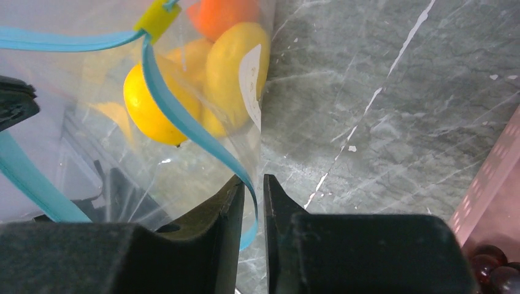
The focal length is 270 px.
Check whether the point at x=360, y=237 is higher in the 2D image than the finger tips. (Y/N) N.
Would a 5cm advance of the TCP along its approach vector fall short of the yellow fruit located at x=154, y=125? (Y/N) Y
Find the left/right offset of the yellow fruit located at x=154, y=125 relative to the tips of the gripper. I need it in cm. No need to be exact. My estimate is 10cm to the left.
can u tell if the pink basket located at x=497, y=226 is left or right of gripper Right.
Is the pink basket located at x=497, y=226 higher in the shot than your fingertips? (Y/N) N.
